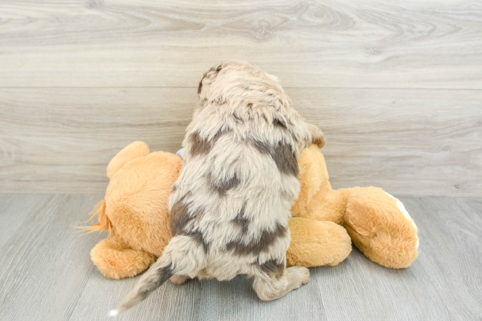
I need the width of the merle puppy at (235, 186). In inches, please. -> 5.2
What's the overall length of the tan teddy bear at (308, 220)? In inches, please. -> 17.0
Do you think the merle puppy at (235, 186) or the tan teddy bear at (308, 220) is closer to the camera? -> merle puppy
